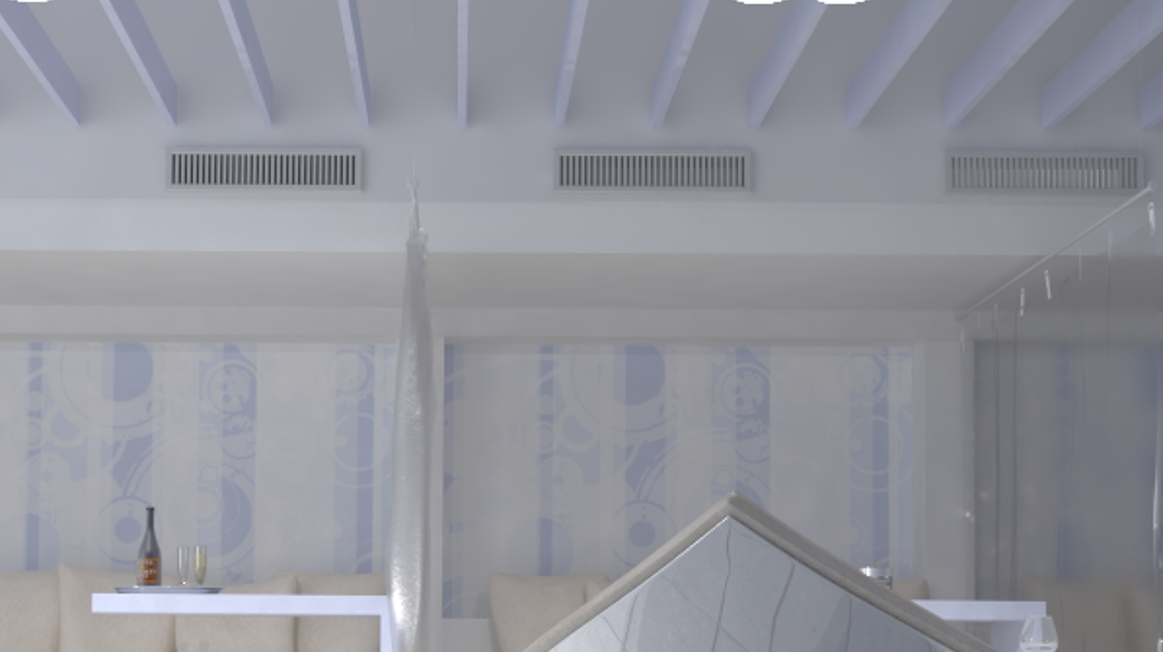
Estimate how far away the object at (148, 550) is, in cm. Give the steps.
Edge pixels: (149, 506), (149, 585)
Real span ≈ 28.5 cm
Span in the image = 585 − 506 = 79 px
Focal length ≈ 1730 px
Depth = focal length × real span ÷ span in the image = 1730 × 28.5 ÷ 79 = 624.1 cm
